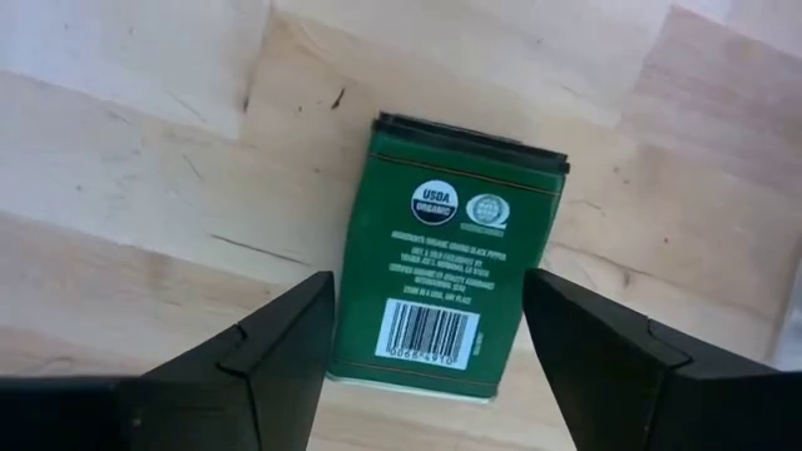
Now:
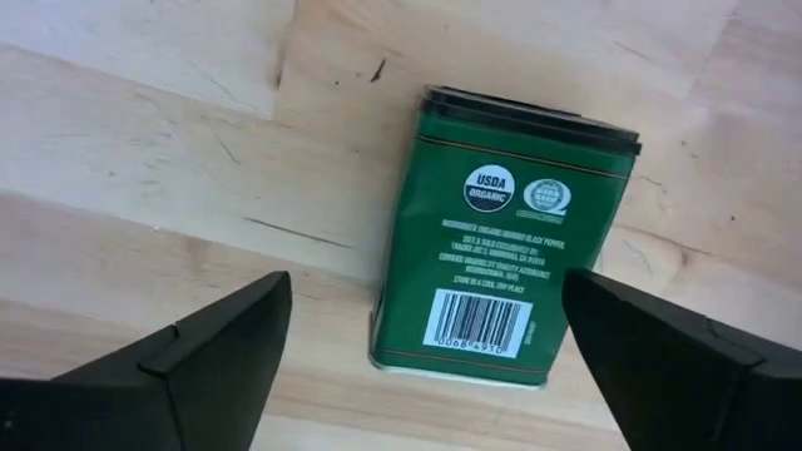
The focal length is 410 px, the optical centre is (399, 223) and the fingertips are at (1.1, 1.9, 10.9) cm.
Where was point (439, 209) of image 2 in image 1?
[388, 222]
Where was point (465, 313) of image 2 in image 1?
[415, 324]
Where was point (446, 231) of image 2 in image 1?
[395, 243]
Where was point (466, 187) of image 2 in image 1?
[413, 201]
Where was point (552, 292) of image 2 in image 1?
[497, 302]
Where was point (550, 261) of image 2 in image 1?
[494, 272]
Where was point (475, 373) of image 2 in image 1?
[426, 385]
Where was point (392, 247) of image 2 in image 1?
[345, 258]
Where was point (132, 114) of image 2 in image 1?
[104, 132]
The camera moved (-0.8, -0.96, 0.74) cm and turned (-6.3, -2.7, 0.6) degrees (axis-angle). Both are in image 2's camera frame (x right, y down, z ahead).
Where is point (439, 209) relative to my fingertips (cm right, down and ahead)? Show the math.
Same point in image 1: (388, 222)
Lens distortion: small
Corrected for the turn = (388, 222) rotated by (6.3, 2.7, -0.6) degrees = (407, 177)
Parallax in x = 407 - 439 = -32 px
Pixels from centre = 407 - 399 = 8 px
Depth = (focal length * move right - pixels from centre * move ahead) / parallax = (410 * (-0.8) - 8 * 0.74) / (-32) = (-328 - 5.92) / (-32) = -333.92 / (-32) = 10.4 cm
Right of the camera = (x - centre x) * depth / focal length = (439 - 399) * 10.4 / 410 = 1.0 cm
Down from the camera = (y - centre y) * depth / focal length = (209 - 223) * 10.4 / 410 = -0.4 cm
From the fingertips = (right, down, depth) - fingertips = (1.0, -0.4, 10.4) - (1.1, 1.9, 10.9) = (-0.1, -2.3, -0.5) cm
Would closing now pinch that exact spot? no
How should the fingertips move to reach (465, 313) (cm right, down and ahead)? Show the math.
Same point in image 1: (415, 324)
Lens distortion: small
Corrected for the turn = (415, 324) rotated by (6.3, 2.7, -0.6) degrees = (435, 277)
Parallax in y = 277 - 313 = -36 px
Pixels from centre = 277 - 223 = 54 px
Depth = (focal length * move down - pixels from centre * move ahead) / parallax = (410 * (-0.96) - 54 * 0.74) / (-36) = (-393.6 - 39.96) / (-36) = -433.56 / (-36) = 12.0 cm
Right of the camera = (x - centre x) * depth / focal length = (465 - 399) * 12.0 / 410 = 1.9 cm
Down from the camera = (y - centre y) * depth / focal length = (313 - 223) * 12.0 / 410 = 2.6 cm
From the fingertips = (right, down, depth) - fingertips = (1.9, 2.6, 12.0) - (1.1, 1.9, 10.9) = (0.8, 0.7, 1.1) cm
Would closing now pinch that exact spot? maybe
